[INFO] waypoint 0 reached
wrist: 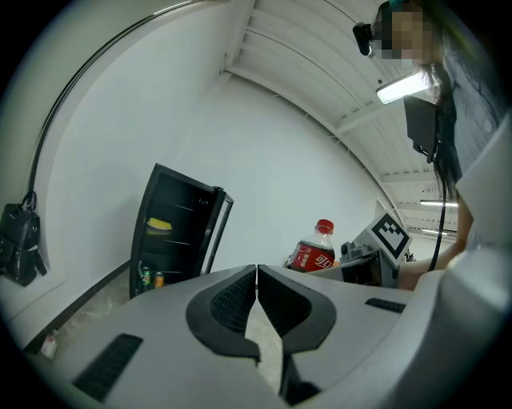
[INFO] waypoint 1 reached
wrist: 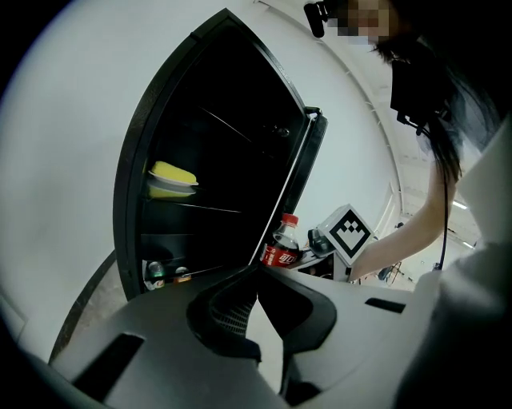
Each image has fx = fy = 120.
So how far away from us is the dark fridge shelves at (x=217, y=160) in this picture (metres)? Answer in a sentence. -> It's about 0.48 meters away.
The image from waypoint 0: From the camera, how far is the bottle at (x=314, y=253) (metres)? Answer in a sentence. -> The bottle at (x=314, y=253) sits about 0.14 meters away.
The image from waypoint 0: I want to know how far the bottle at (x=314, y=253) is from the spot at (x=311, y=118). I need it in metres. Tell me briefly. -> Somewhere around 2.33 meters.
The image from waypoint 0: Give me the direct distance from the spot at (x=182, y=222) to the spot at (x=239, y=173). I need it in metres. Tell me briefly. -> Close to 0.79 meters.
